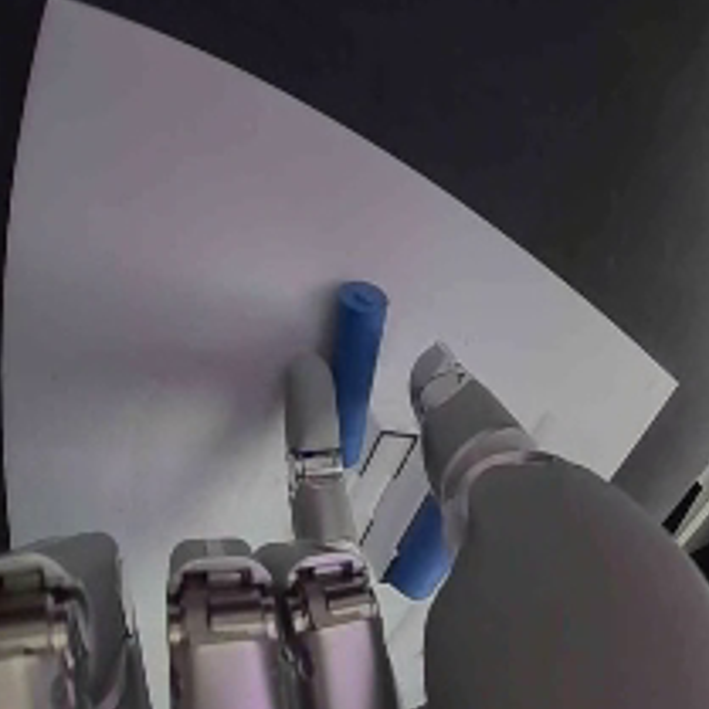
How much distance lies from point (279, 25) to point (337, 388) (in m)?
0.083

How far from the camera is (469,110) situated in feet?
0.421

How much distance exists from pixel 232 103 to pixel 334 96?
0.025 meters

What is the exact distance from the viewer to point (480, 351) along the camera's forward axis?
177mm

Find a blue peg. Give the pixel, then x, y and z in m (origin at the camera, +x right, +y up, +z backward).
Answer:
[361, 330], at (0.002, 0.005, -0.132)

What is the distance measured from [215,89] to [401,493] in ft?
0.441

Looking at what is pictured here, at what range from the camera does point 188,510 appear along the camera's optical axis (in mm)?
148

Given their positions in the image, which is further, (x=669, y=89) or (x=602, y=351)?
(x=602, y=351)

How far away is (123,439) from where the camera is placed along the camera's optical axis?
0.125 metres

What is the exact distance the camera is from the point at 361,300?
131 mm

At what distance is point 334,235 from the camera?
128 millimetres

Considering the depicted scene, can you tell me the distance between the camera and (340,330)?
0.441 ft

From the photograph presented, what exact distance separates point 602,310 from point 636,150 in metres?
0.068

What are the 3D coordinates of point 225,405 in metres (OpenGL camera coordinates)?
(-0.039, -0.011, -0.137)

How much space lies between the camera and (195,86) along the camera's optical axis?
95mm

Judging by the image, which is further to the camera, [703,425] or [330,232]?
[703,425]

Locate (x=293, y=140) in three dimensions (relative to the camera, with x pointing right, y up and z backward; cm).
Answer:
(-1.5, 4.3, -11.1)

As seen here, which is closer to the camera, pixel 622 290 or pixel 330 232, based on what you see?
pixel 330 232
